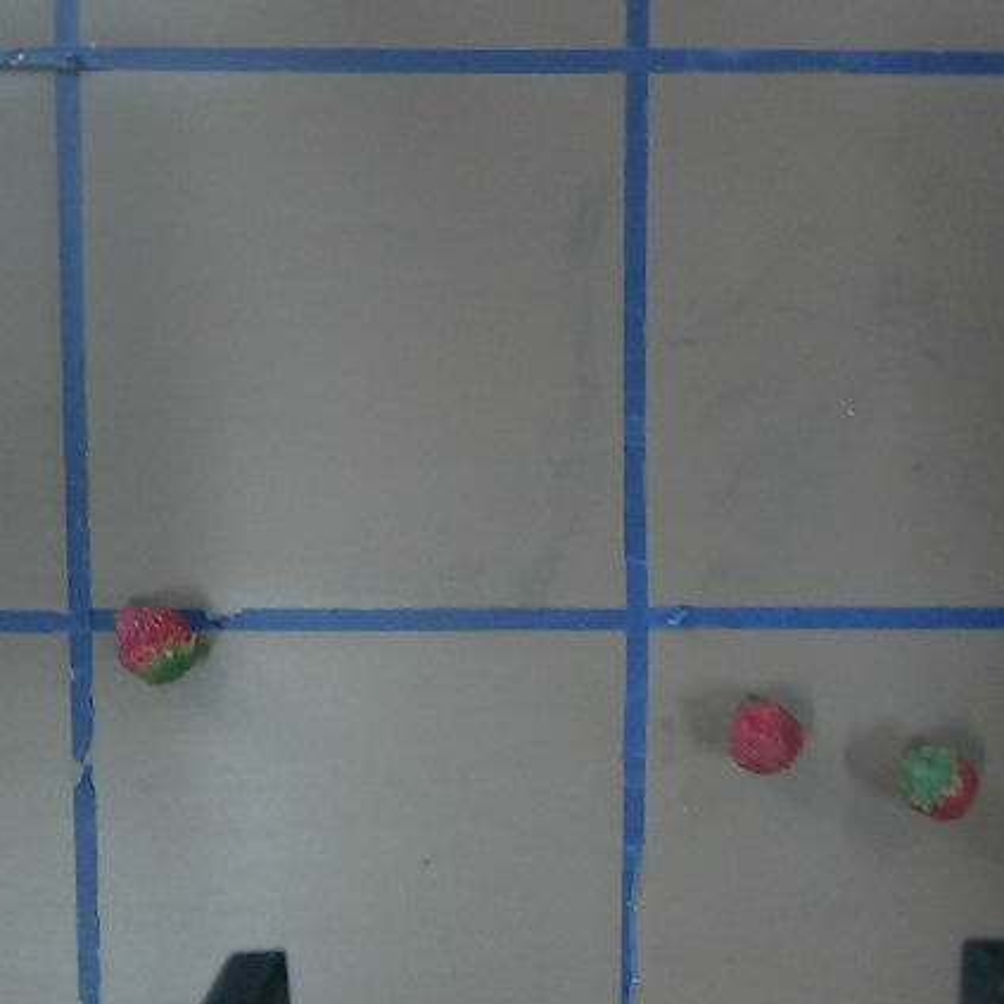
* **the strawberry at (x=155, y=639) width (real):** 3 cm
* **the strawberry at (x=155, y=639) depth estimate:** 45 cm
